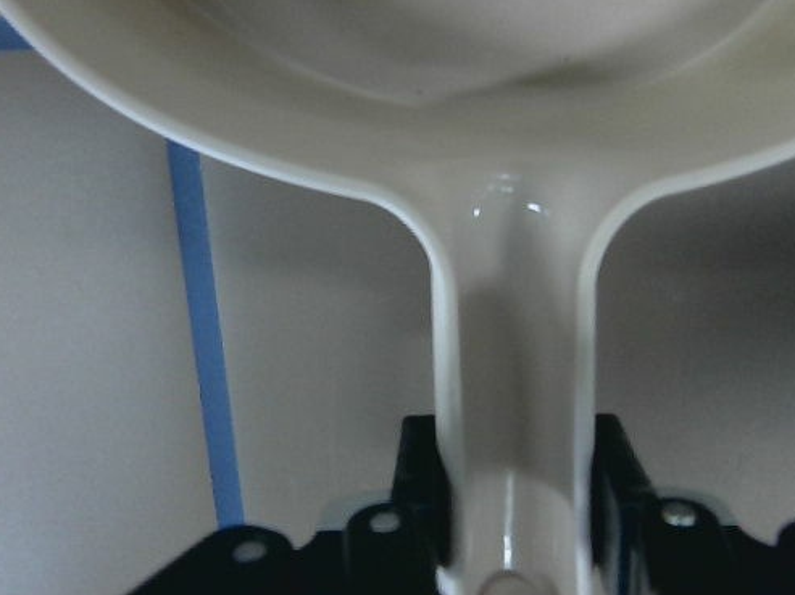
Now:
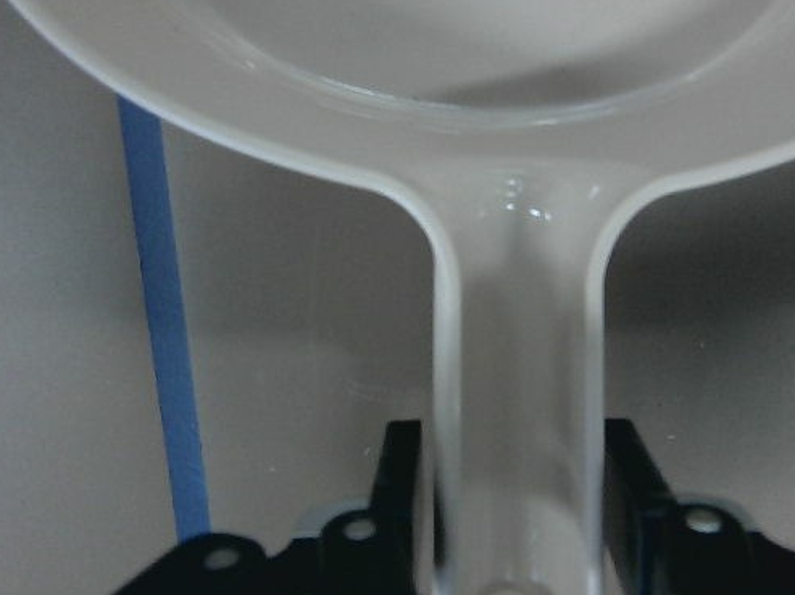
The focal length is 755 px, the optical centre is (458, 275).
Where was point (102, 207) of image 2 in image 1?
[170, 346]
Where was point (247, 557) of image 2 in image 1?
on the gripper
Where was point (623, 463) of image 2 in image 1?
on the gripper
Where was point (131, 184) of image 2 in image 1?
[192, 329]
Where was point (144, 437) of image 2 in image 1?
[200, 523]
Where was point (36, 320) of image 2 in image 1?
[119, 430]
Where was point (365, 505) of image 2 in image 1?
on the gripper
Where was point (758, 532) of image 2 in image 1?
on the gripper
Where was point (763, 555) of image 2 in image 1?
on the gripper
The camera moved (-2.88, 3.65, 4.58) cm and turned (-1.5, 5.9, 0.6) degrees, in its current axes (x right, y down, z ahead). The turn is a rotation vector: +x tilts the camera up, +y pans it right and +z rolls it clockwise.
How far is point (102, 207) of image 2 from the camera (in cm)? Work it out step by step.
Match in image 1: (170, 346)
Lens distortion: small
Without the rotation = (170, 346) rotated by (1.5, -5.9, -0.6) degrees = (78, 332)
Shift in y = 332 - 207 = 125 px
Pixels from centre = 332 - 275 = 57 px
Depth = (focal length * move down - pixels from centre * move ahead) / shift = (755 * 3.65 - 57 * 4.58) / 125 = (2755.75 - 261.06) / 125 = 2494.69 / 125 = 20.0 cm
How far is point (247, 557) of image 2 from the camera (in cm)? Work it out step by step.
Match in image 1: it moves with the camera, so can't triangulate
Depth by eye ≈ 9.9 cm
